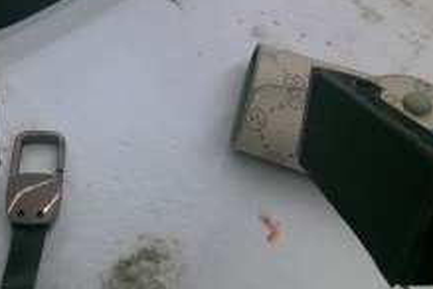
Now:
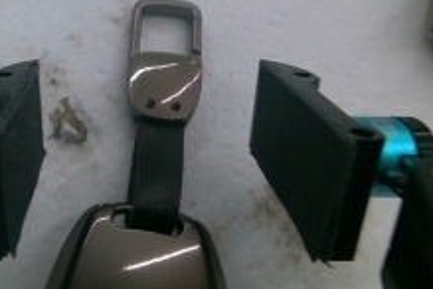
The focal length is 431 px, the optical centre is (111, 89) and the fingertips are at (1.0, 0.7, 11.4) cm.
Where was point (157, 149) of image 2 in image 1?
[24, 248]
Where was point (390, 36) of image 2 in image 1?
[206, 146]
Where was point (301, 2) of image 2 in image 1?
[143, 125]
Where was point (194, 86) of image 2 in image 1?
[55, 197]
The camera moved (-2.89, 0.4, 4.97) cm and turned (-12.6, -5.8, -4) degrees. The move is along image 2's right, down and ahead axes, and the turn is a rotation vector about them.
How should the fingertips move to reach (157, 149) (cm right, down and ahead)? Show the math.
In image 1: (24, 248)
Lens distortion: small
Without the rotation = (24, 248) rotated by (12.6, 5.8, 4) degrees = (65, 141)
Shift in x = 65 − 157 = -92 px
Pixels from centre = 65 − 111 = -46 px
Depth = (focal length × move right − pixels from centre × move ahead) / shift = (431 × (-2.89) − (-46) × 4.97) / (-92) = (-1245.59 − (-228.62)) / (-92) = -1016.97 / (-92) = 11.1 cm
Right of the camera = (x − centre x) × depth / focal length = (157 − 111) × 11.1 / 431 = 1.2 cm
Down from the camera = (y − centre y) × depth / focal length = (149 − 89) × 11.1 / 431 = 1.5 cm
From the fingertips = (right, down, depth) − fingertips = (1.2, 1.5, 11.1) − (1.0, 0.7, 11.4) = (0.2, 0.8, -0.3) cm
Is that point where the fingertips would close? yes
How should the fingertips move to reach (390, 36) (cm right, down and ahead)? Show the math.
In image 1: (206, 146)
Lens distortion: small
Without the rotation = (206, 146) rotated by (12.6, 5.8, 4) degrees = (251, 59)
Shift in x = 251 − 390 = -139 px
Pixels from centre = 251 − 111 = 140 px
Depth = (focal length × move right − pixels from centre × move ahead) / shift = (431 × (-2.89) − 140 × 4.97) / (-139) = (-1245.59 − 695.8) / (-139) = -1941.39 / (-139) = 14.0 cm
Right of the camera = (x − centre x) × depth / focal length = (390 − 111) × 14.0 / 431 = 9.1 cm
Down from the camera = (y − centre y) × depth / focal length = (36 − 89) × 14.0 / 431 = -1.7 cm
From the fingertips = (right, down, depth) − fingertips = (9.1, -1.7, 14.0) − (1.0, 0.7, 11.4) = (8.1, -2.4, 2.6) cm
Is that point where the fingertips would close? no
